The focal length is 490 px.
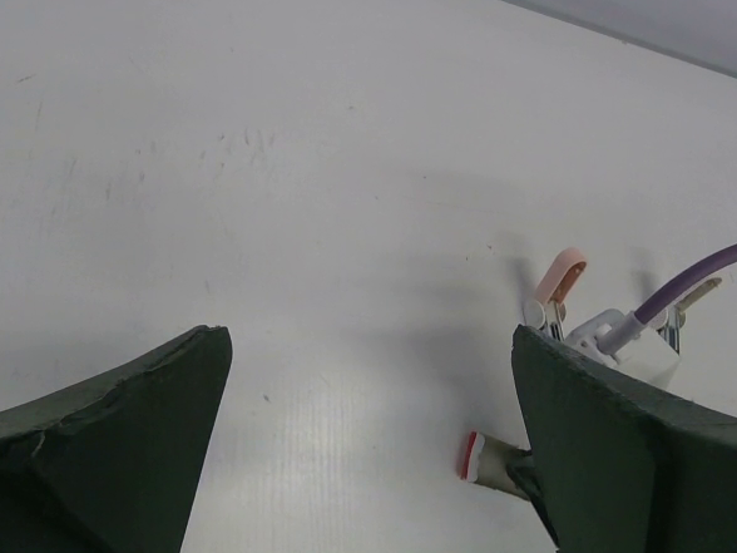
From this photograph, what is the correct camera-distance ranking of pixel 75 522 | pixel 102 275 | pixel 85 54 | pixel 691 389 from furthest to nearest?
pixel 691 389 → pixel 85 54 → pixel 102 275 → pixel 75 522

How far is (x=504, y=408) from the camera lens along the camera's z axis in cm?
41.4

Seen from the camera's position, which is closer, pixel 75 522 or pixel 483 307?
pixel 75 522

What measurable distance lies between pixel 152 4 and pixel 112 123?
0.378 feet

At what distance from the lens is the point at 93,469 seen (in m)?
0.081

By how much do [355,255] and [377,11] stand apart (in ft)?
0.823

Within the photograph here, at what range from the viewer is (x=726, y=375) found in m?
0.512

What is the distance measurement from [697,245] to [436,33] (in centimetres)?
36.9

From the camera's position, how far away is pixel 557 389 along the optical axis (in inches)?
4.34

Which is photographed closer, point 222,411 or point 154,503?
point 154,503

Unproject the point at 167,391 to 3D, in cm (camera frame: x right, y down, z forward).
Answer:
(-4.4, 2.5, 10.8)

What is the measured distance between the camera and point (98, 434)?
8.2 centimetres

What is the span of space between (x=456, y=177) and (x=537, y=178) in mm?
93

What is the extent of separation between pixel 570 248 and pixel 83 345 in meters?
0.365

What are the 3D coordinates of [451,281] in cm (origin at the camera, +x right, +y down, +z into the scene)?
(7.2, 0.4, 42.6)

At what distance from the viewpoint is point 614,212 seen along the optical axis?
0.514 meters

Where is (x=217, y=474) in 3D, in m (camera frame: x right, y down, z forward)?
(-0.101, 0.133, 0.329)

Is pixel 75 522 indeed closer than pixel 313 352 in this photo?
Yes

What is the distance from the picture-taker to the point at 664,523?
0.069 meters

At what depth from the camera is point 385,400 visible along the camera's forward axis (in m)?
0.381

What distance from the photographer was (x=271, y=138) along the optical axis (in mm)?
402

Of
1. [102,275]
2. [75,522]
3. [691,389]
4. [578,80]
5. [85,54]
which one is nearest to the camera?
[75,522]

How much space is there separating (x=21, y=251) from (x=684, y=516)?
0.377 meters
